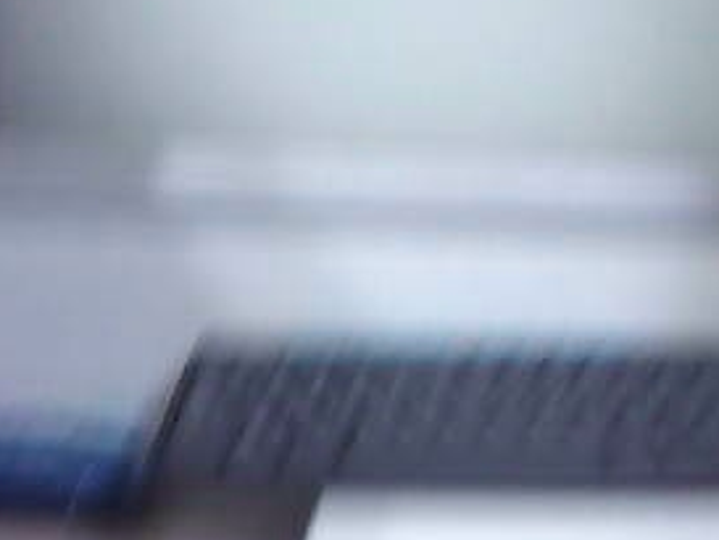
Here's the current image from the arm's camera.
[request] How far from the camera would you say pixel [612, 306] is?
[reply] 632 mm
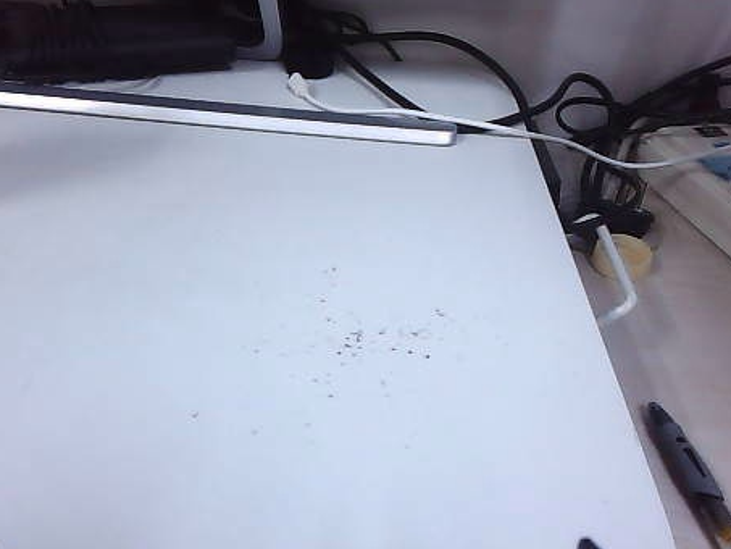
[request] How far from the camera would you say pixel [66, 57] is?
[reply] 471 mm
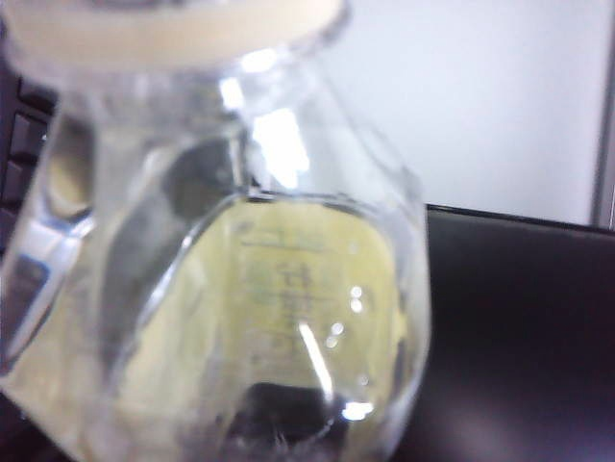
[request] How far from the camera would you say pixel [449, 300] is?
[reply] 204 mm
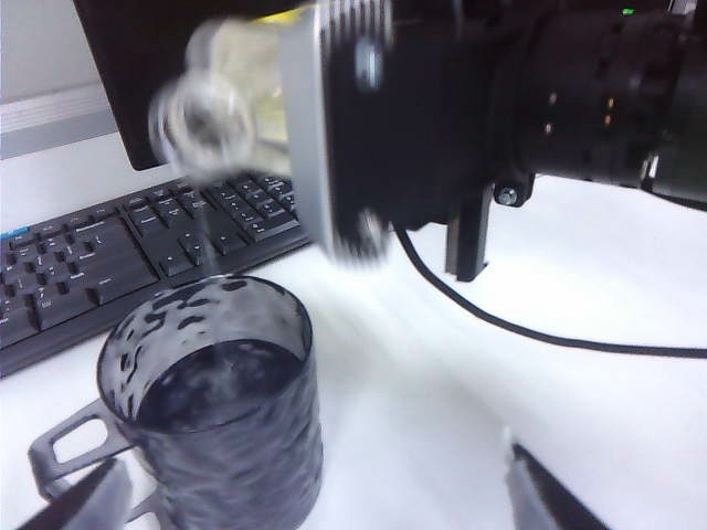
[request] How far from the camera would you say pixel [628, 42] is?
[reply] 147 mm
